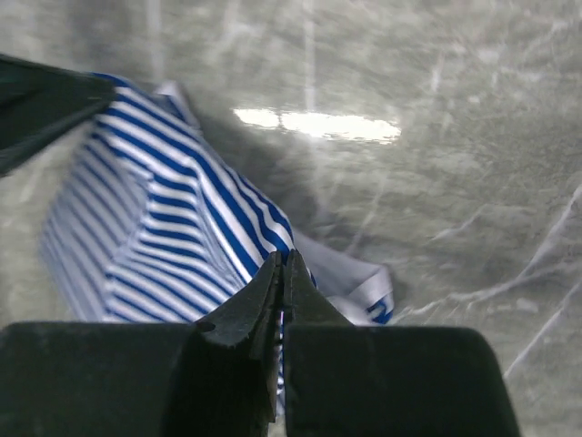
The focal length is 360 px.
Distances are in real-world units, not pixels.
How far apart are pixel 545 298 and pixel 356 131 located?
0.395ft

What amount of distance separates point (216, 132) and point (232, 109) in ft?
0.06

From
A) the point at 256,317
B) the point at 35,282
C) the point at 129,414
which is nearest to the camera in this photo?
the point at 129,414

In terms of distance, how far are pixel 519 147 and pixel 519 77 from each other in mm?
30

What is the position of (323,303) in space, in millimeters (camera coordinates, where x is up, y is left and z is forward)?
(-22, -6, 91)

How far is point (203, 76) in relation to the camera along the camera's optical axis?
220 mm

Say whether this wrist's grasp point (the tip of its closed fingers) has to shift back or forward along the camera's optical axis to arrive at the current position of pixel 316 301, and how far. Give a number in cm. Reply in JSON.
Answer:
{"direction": "back", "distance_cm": 5.7}

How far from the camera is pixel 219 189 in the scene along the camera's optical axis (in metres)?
0.19

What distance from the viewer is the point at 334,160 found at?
19.5 centimetres

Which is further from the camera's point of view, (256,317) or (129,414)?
(256,317)

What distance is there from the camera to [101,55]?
251 millimetres

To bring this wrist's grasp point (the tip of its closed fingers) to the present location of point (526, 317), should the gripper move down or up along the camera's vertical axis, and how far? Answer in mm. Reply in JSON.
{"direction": "down", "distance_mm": 30}

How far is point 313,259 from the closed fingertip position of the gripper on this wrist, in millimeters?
61

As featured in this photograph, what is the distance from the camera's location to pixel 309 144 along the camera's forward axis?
0.20 meters

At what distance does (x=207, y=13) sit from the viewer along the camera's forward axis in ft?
0.69

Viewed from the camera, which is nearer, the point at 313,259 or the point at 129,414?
the point at 129,414

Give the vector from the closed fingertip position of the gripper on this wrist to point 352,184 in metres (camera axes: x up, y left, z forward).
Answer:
(0.036, -0.034, 0.044)

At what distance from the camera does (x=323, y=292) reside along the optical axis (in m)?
0.20

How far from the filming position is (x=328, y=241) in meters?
0.20

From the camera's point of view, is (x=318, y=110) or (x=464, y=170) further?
(x=318, y=110)

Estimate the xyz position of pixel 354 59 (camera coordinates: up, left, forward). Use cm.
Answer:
(8.0, -2.8, 18.1)

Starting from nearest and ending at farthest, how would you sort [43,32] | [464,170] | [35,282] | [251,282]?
1. [251,282]
2. [464,170]
3. [43,32]
4. [35,282]

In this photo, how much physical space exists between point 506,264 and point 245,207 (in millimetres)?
132

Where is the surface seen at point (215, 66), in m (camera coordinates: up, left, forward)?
(0.091, 0.050, 0.215)

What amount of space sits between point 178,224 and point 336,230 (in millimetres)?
95

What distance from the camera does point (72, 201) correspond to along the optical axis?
0.24 metres

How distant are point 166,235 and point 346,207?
0.11 meters
